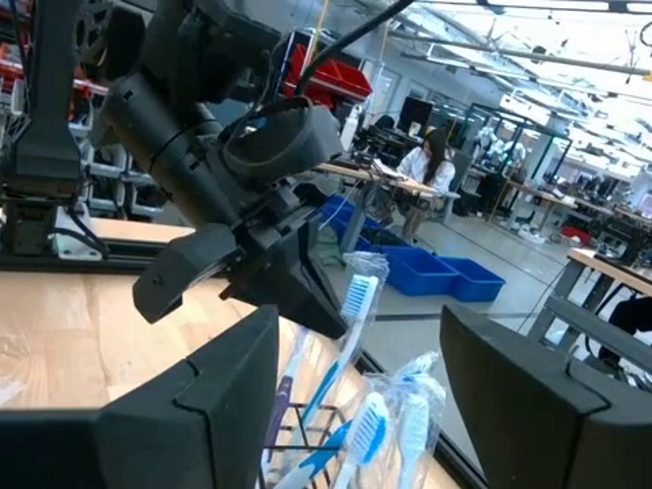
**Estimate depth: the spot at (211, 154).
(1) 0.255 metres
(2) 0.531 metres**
(1) 0.255 metres

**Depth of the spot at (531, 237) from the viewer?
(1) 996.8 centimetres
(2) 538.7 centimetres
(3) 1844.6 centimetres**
(2) 538.7 centimetres

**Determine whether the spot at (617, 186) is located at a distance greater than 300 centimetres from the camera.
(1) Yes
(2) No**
(1) Yes

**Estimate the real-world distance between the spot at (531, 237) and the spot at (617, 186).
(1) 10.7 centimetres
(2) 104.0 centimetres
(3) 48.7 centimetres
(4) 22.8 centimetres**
(2) 104.0 centimetres

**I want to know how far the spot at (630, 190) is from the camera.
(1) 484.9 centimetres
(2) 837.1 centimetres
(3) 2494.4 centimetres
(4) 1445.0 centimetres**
(1) 484.9 centimetres

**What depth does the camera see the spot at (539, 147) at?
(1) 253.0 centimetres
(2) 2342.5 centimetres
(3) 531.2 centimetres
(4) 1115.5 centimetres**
(3) 531.2 centimetres

